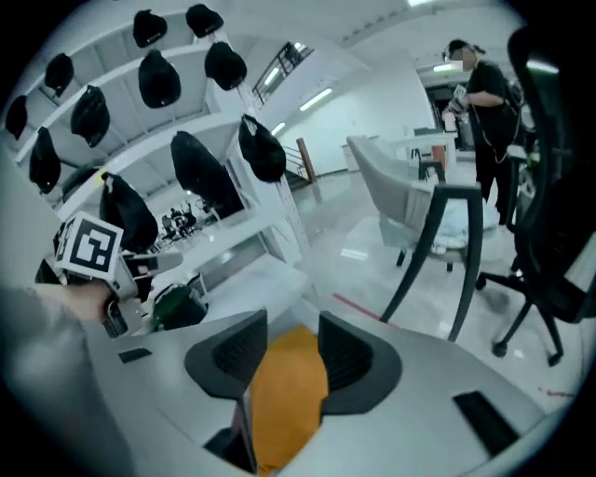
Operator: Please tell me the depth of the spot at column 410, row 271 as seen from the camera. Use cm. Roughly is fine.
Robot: 36 centimeters
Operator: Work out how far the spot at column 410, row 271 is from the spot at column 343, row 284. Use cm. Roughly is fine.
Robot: 55 centimeters
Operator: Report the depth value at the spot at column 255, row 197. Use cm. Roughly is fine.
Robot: 95 centimeters
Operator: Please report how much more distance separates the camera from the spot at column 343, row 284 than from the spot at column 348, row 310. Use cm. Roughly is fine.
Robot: 17 centimeters
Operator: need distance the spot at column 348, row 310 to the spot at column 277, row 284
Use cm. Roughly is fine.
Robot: 43 centimeters
